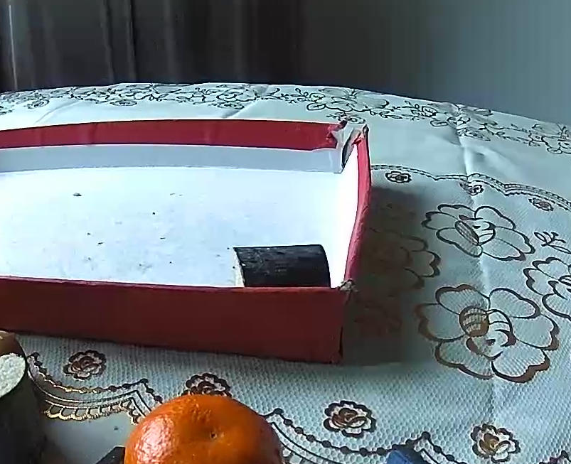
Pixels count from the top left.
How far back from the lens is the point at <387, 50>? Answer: Somewhere near 1160 mm.
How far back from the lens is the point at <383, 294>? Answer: Somewhere near 239 mm.
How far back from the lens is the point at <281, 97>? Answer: Somewhere near 554 mm.
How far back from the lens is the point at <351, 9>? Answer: Somewhere near 1176 mm.
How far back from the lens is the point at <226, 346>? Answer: Somewhere near 197 mm.
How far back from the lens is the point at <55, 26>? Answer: Somewhere near 792 mm.
